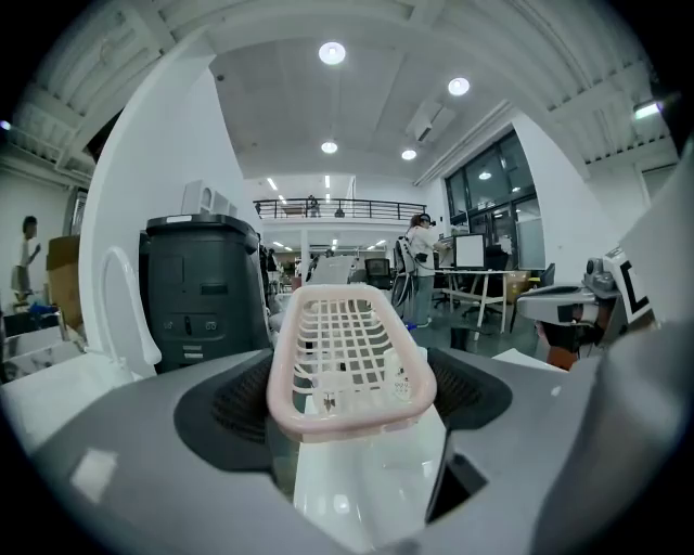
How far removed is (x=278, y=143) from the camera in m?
4.307

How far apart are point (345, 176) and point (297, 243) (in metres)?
3.364

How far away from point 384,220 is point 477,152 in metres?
3.856

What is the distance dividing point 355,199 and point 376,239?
1746 millimetres

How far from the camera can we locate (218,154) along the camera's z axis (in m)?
1.692

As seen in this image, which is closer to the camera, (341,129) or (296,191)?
(341,129)

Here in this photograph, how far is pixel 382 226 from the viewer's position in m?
5.931

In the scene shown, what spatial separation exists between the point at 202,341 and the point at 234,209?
8.642ft

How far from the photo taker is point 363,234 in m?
6.113

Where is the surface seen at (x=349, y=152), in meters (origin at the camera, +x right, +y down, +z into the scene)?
(0.002, -4.412, 5.071)

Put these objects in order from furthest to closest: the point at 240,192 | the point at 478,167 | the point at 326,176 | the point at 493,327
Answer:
the point at 326,176
the point at 478,167
the point at 240,192
the point at 493,327

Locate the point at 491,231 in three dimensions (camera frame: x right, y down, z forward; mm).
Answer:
(4166, -1279, 3830)

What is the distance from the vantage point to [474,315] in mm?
2197

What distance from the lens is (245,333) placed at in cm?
65.7

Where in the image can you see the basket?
(349, 352)

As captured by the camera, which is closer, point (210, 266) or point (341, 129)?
point (210, 266)

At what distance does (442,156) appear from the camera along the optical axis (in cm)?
418.6

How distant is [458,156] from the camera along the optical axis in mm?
3921
